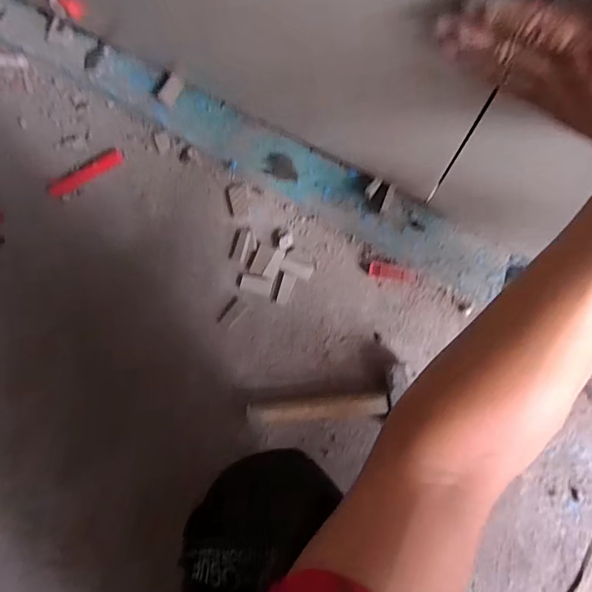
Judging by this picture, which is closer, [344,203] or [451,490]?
[451,490]

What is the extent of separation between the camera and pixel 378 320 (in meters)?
0.63

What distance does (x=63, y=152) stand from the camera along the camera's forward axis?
71.4cm

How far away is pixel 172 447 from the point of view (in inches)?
28.51

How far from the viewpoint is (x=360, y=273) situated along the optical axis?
0.64m

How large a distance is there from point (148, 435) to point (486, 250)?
625 millimetres

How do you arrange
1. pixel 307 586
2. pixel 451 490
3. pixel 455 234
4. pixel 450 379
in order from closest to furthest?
1. pixel 307 586
2. pixel 451 490
3. pixel 450 379
4. pixel 455 234

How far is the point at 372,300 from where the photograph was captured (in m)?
0.63

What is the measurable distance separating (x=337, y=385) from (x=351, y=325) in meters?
0.10

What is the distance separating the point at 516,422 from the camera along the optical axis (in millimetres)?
249

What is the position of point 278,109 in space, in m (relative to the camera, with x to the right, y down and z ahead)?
(-0.028, -0.291, 0.635)

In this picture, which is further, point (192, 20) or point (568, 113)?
point (192, 20)

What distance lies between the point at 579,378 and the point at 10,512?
0.80 meters

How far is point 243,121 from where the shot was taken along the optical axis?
2.129ft

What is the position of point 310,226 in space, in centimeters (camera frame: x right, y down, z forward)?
(2.4, -11.2, 65.6)

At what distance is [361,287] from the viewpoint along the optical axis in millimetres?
637

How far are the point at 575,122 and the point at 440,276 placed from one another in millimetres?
368

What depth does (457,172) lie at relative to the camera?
22.13 inches

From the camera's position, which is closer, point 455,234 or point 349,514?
point 349,514

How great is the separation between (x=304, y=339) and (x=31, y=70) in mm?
694

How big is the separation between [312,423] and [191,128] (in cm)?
50.8

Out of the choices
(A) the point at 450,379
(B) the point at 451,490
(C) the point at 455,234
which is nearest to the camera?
(B) the point at 451,490

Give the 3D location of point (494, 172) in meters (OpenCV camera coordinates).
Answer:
(0.267, -0.165, 0.547)
